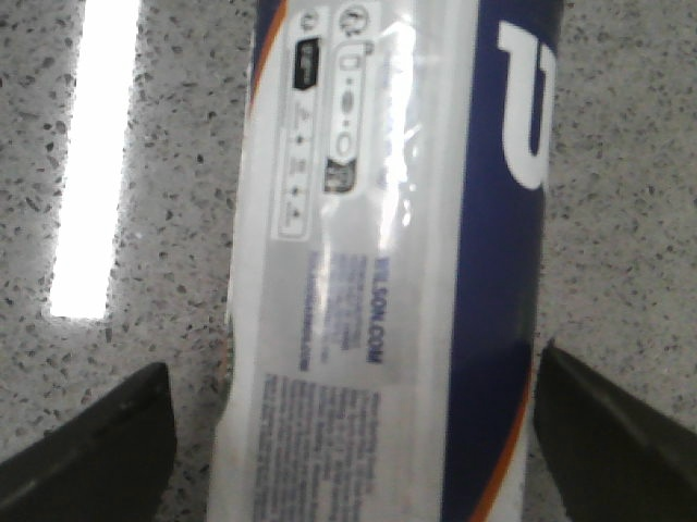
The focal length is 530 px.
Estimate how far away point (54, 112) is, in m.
0.139
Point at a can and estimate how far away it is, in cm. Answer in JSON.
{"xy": [386, 271], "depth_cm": 8.3}
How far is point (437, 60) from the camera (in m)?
0.083
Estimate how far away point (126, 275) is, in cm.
14.3
